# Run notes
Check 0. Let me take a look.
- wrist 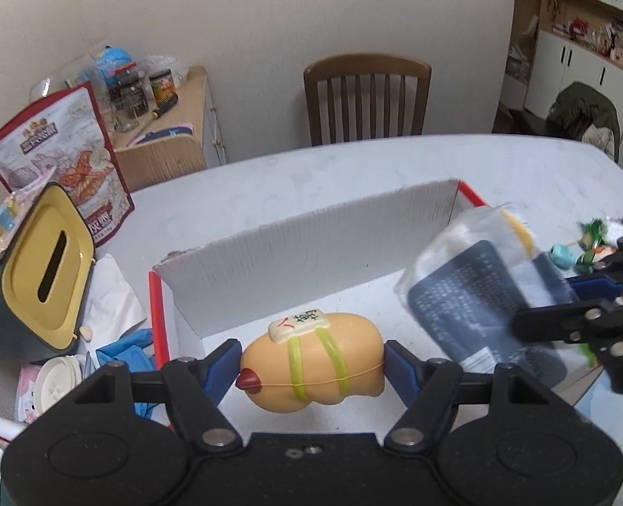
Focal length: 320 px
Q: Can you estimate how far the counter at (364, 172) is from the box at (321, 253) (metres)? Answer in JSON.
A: {"value_m": 0.236}
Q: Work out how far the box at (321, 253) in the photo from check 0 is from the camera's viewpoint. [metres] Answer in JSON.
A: {"value_m": 0.276}
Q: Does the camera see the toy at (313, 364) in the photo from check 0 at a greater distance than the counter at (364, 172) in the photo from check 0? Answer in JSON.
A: {"value": false}
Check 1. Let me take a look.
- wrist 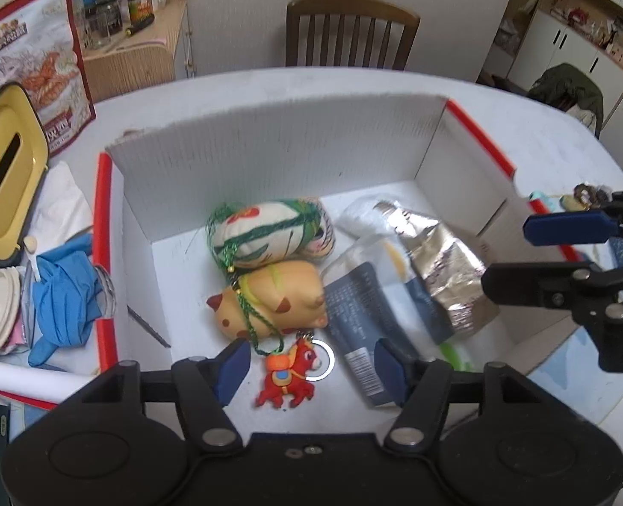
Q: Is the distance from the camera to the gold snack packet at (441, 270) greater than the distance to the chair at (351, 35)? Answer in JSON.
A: {"value": false}
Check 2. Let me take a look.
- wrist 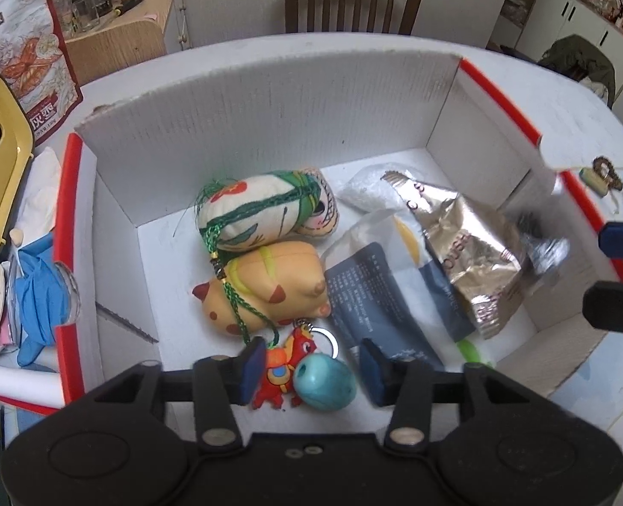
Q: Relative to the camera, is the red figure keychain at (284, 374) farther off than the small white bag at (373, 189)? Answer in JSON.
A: {"value": false}
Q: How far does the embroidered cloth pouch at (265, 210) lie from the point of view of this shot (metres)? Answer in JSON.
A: {"value_m": 0.164}
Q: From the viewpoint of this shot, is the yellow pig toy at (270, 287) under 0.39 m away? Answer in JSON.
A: {"value": true}
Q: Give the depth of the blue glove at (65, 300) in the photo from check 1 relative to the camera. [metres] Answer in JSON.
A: {"value_m": 0.190}
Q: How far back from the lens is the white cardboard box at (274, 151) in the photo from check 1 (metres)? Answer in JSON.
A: {"value_m": 0.235}
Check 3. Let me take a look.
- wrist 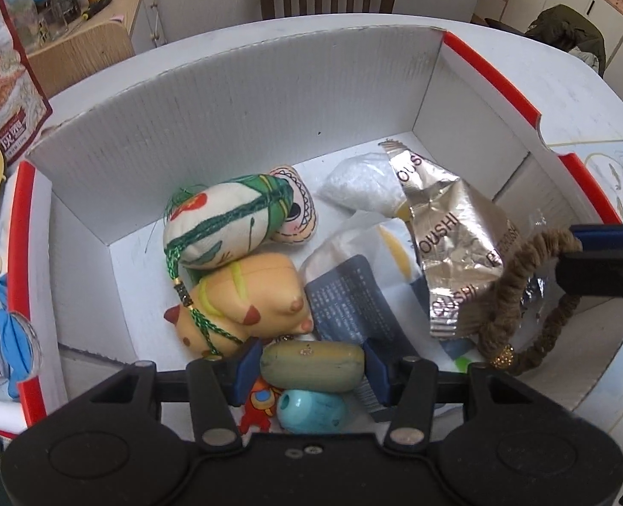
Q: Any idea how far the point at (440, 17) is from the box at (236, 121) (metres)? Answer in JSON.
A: {"value_m": 1.383}
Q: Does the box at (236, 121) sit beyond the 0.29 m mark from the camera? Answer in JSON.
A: {"value": false}
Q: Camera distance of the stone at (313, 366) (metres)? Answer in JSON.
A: {"value_m": 0.142}
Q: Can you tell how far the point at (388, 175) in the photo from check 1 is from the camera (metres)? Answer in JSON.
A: {"value_m": 0.308}
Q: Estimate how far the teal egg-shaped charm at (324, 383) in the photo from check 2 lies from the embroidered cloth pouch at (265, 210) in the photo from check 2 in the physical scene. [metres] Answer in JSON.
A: {"value_m": 0.093}
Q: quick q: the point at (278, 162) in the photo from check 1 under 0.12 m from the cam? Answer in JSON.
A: {"value": false}
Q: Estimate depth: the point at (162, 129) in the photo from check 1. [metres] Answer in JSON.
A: {"value_m": 0.180}
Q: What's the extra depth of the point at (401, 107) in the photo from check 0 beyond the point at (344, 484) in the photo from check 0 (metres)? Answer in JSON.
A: {"value_m": 1.001}
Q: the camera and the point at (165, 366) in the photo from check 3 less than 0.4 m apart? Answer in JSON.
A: {"value": true}
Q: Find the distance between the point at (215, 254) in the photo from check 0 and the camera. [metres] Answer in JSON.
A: {"value_m": 0.236}
